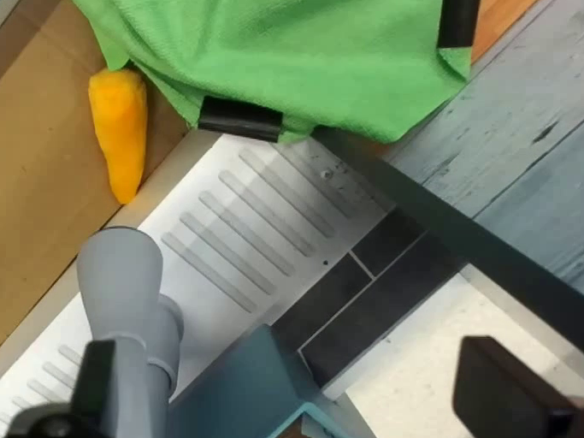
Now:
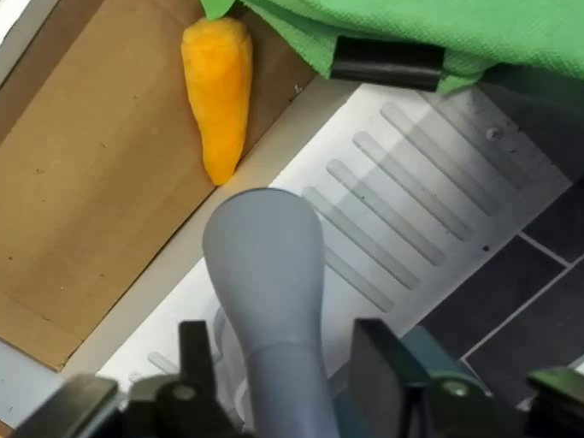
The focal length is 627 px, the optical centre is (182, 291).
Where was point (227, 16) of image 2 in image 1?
[124, 69]
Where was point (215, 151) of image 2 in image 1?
[119, 177]
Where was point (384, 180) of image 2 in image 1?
[244, 208]
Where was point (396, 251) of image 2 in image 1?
[256, 264]
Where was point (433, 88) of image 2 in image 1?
[275, 140]
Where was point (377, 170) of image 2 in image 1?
[238, 200]
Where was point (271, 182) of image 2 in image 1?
[154, 209]
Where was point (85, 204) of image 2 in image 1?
[8, 218]
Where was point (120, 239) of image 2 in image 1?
[39, 248]
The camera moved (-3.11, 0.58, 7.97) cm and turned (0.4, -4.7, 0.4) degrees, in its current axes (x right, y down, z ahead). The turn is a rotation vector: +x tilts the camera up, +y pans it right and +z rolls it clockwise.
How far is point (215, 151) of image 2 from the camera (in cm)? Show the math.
In image 1: (119, 177)
Lens distortion: small
Without the rotation = (119, 177) rotated by (-0.4, 4.7, -0.4) degrees = (170, 182)
Parallax in x = 170 - 215 = -45 px
Pixels from centre = 170 - 182 = -12 px
Depth = (focal length · move right - pixels from centre · move ahead) / parallax = (627 · (-3.11) - (-12) · 7.97) / (-45) = (-1949.97 - (-95.64)) / (-45) = -1854.33 / (-45) = 41.2 cm
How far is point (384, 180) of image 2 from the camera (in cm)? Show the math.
In image 1: (244, 208)
Lens distortion: small
Without the rotation = (244, 208) rotated by (-0.4, 4.7, -0.4) degrees = (296, 211)
Parallax in x = 296 - 384 = -88 px
Pixels from centre = 296 - 182 = 114 px
Depth = (focal length · move right - pixels from centre · move ahead) / parallax = (627 · (-3.11) - 114 · 7.97) / (-88) = (-1949.97 - 908.58) / (-88) = -2858.55 / (-88) = 32.5 cm
